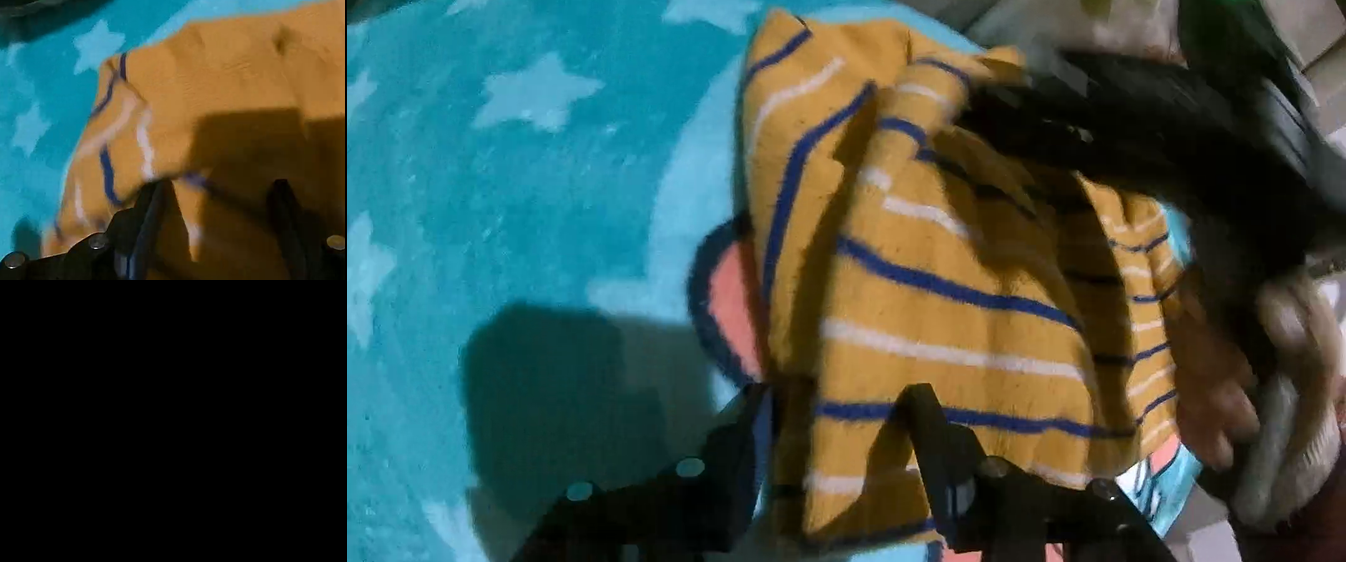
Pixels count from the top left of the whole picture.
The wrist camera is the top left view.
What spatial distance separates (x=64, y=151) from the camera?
0.800ft

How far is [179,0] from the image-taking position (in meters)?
0.212

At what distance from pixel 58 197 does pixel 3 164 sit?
0.106m

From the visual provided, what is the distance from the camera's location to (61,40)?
0.273 metres

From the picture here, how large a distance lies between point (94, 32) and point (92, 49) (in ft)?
0.062

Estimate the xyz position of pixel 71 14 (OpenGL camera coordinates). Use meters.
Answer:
(-0.110, 0.127, -0.274)

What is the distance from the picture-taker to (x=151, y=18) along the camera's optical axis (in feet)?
0.729

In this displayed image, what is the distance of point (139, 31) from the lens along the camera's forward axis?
0.740 ft

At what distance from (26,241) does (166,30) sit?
0.237m

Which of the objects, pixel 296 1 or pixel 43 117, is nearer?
pixel 296 1

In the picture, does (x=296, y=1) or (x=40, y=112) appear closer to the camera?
(x=296, y=1)

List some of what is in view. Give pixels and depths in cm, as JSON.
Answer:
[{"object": "rug", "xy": [21, 115], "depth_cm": 28.4}]

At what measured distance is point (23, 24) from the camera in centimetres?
32.0

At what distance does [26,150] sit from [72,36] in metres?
0.123

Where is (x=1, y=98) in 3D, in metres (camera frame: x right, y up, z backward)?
(-0.213, 0.043, -0.313)

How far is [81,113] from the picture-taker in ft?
0.790

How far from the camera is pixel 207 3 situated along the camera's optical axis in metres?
0.199
